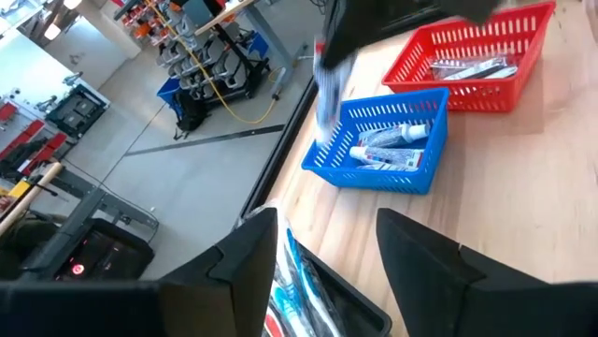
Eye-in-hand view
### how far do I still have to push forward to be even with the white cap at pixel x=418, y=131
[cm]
25

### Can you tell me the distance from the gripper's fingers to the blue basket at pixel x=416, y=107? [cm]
29

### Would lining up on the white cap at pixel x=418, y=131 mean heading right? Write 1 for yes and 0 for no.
1

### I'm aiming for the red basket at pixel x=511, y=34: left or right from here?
right

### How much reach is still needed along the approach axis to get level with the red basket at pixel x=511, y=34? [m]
0.28

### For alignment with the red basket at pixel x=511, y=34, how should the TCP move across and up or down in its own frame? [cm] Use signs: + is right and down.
[23, -9]

